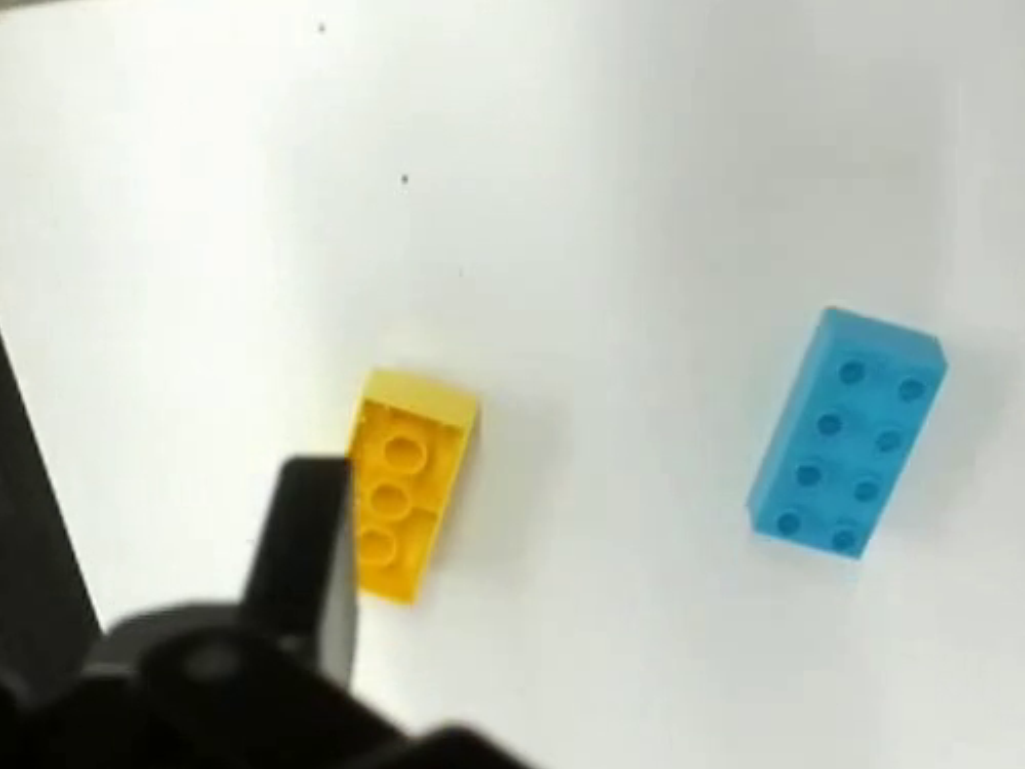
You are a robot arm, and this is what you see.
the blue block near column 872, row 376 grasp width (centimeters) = 3.5
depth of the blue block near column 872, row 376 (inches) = 15.5
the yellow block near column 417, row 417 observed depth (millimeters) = 418
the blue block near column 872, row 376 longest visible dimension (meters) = 0.064
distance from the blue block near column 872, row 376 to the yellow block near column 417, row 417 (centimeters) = 12.3
